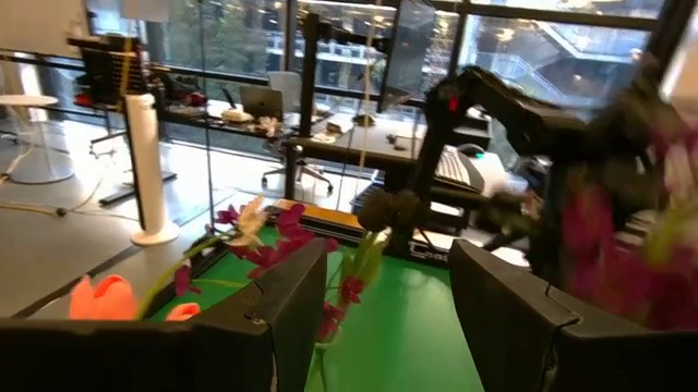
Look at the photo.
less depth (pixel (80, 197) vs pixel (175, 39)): pixel (80, 197)
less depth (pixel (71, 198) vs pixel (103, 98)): pixel (103, 98)
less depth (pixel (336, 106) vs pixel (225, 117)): pixel (225, 117)
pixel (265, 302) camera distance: 0.07 m
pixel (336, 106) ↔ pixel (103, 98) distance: 1.91 m
